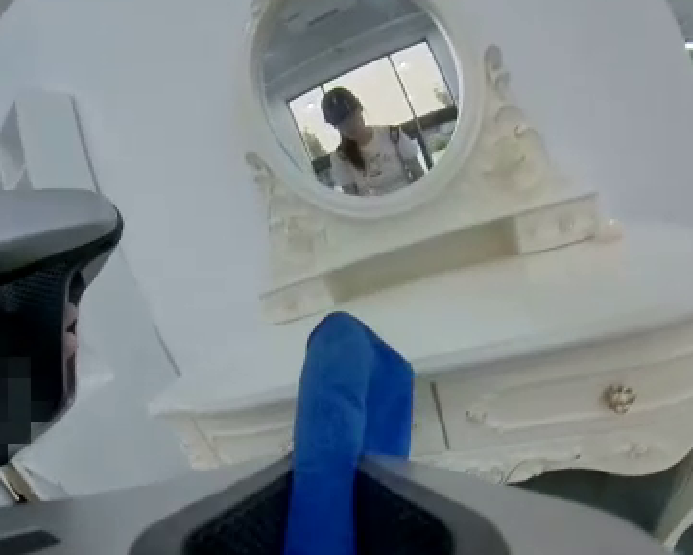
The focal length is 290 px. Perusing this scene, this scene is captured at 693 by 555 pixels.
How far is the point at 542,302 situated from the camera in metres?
0.32

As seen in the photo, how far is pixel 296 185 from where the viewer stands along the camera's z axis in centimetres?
66.6

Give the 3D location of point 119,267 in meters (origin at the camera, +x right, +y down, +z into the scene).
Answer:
(-0.832, -0.053, 0.896)

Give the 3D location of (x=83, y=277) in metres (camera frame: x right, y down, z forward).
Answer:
(-0.130, -0.003, 0.112)

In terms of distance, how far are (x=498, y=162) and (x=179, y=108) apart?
2.782 feet

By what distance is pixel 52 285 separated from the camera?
97 mm

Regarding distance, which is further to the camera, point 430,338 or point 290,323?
point 290,323

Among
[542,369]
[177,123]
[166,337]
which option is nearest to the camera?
[542,369]

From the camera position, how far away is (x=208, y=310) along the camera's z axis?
875 mm

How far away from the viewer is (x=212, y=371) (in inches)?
19.38

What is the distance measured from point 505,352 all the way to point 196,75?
95.4 centimetres

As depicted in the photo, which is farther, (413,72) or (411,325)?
(413,72)

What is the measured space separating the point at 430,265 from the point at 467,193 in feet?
0.61

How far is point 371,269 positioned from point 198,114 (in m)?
0.65

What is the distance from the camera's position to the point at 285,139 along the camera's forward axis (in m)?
0.67

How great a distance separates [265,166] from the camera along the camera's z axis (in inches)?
26.64

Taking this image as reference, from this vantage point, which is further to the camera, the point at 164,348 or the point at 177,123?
the point at 164,348

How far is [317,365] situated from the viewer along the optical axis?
4.19 inches

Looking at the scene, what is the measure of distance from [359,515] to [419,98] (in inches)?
29.03

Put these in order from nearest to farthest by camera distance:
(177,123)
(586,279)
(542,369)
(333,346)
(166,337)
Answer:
1. (333,346)
2. (542,369)
3. (586,279)
4. (177,123)
5. (166,337)

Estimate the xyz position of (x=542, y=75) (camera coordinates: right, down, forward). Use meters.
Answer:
(0.421, -0.437, 0.505)

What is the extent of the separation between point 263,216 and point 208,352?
53.5 cm

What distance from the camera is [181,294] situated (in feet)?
2.92
